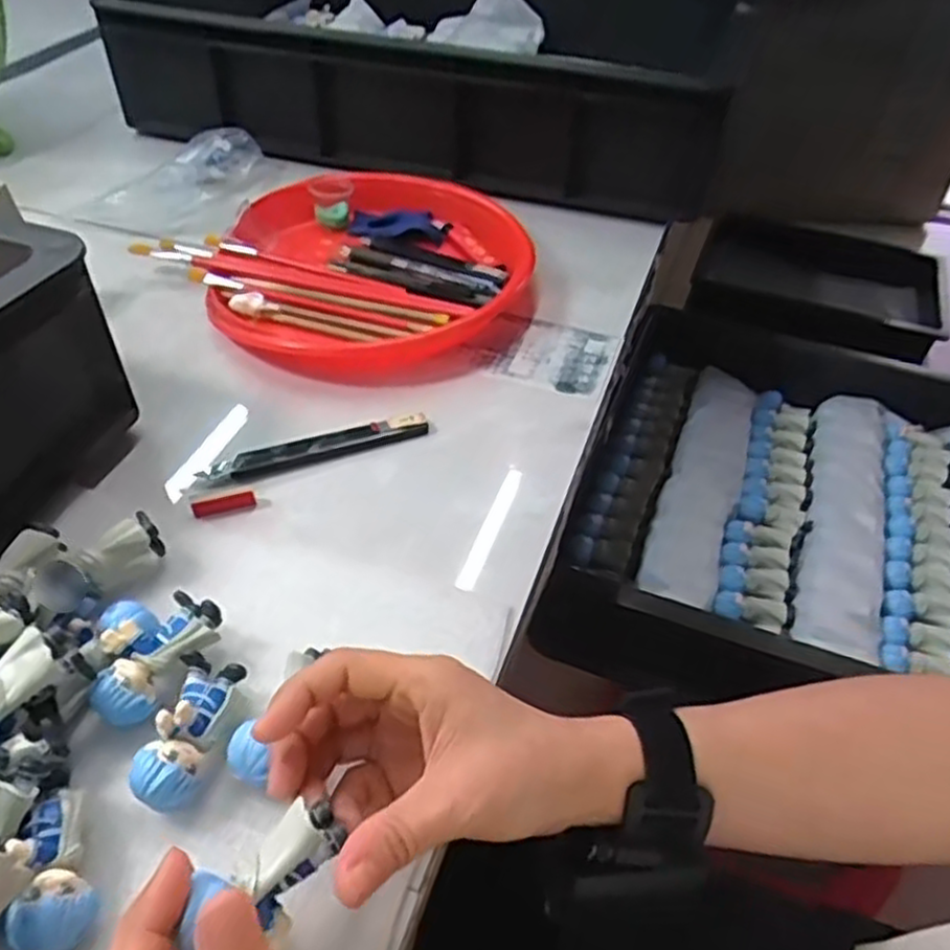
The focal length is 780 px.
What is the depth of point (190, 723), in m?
0.312
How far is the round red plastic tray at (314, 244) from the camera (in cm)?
60.3
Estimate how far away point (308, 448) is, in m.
0.469
